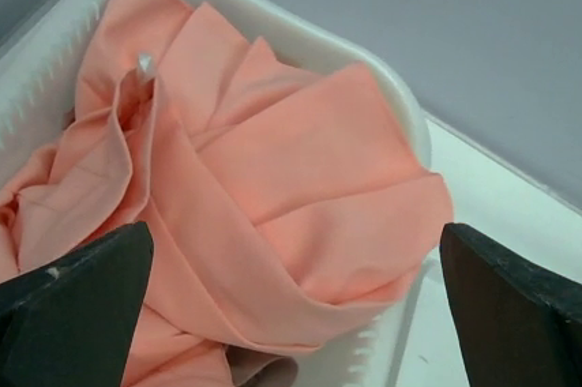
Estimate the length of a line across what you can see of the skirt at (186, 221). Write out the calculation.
Actual size ≈ 24.2 cm
Endpoints: (58, 142), (359, 328)
Apparent size = √((359 - 58)² + (328 - 142)²) = 354 px
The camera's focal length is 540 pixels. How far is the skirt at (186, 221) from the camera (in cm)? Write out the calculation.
Distance from the camera = focal length · actual size / apparent size = 540 · 24.2 / 354 = 36.9 cm
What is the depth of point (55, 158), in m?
0.366
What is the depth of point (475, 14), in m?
0.523
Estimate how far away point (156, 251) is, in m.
0.338
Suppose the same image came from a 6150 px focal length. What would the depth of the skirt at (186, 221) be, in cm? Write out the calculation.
Distance from the camera = focal length · actual size / apparent size = 6150 · 24.2 / 354 = 420.4 cm
